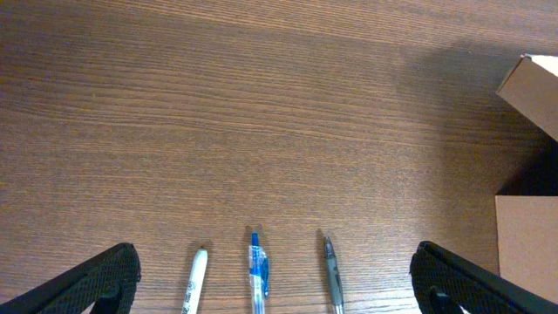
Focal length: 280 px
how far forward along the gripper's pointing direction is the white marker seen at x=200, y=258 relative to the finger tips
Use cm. Something like 10.1 centimeters.
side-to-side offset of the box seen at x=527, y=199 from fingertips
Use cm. That's 22.2 centimeters right.
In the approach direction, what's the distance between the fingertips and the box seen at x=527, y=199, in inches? Around 5.4 inches forward.
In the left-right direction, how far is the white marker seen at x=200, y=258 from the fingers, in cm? 6.4 centimeters left to line up with the white marker seen at x=200, y=258.
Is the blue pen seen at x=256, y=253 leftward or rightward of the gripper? I'm going with left.
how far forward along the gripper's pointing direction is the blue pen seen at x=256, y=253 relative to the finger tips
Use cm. Close to 10.6 centimeters.
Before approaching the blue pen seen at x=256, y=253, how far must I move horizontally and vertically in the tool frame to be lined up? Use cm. To line the gripper up with the blue pen seen at x=256, y=253 in its own frame, it should move 1.9 centimeters left and 10.3 centimeters down.
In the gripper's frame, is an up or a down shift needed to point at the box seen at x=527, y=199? In the gripper frame, the vertical direction toward the box seen at x=527, y=199 is down.
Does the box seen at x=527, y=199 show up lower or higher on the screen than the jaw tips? The box seen at x=527, y=199 is higher in the photo.
